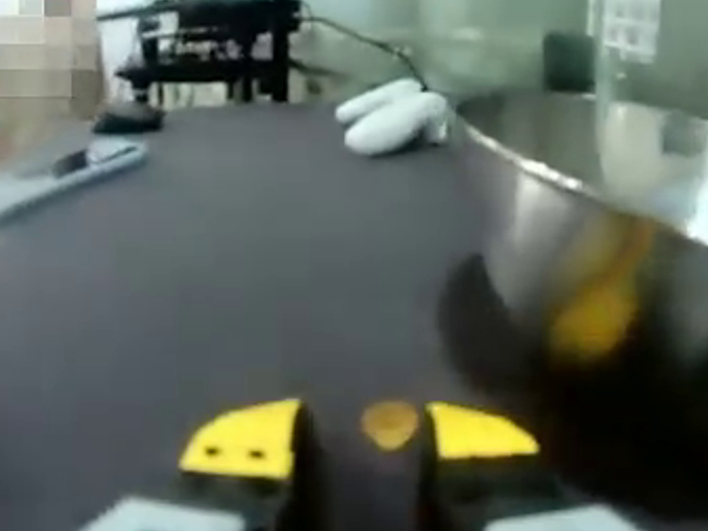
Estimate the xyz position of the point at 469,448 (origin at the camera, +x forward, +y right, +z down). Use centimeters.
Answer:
(8.8, 2.4, 4.0)

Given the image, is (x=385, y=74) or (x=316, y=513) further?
(x=385, y=74)

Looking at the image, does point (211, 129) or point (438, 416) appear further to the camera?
point (211, 129)

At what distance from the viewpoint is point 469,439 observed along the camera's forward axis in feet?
0.302

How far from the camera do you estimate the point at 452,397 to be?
146mm

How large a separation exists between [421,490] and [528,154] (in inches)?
5.44

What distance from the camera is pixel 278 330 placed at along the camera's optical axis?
175 mm

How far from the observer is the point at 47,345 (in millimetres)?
149

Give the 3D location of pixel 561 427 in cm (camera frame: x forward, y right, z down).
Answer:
(13.0, 6.8, 5.6)

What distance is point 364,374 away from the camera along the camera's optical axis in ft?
0.509

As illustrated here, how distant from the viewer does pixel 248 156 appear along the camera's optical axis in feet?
1.230

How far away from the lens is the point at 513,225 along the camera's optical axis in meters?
0.098

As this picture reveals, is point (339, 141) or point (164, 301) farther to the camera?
point (339, 141)

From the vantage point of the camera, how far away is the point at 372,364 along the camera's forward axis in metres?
0.160

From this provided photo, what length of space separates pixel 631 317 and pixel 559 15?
60.3 centimetres

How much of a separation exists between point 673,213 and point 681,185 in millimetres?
17

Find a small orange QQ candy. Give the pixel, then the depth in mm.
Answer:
(391, 425), 135 mm

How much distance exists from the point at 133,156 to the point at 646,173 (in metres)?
0.376
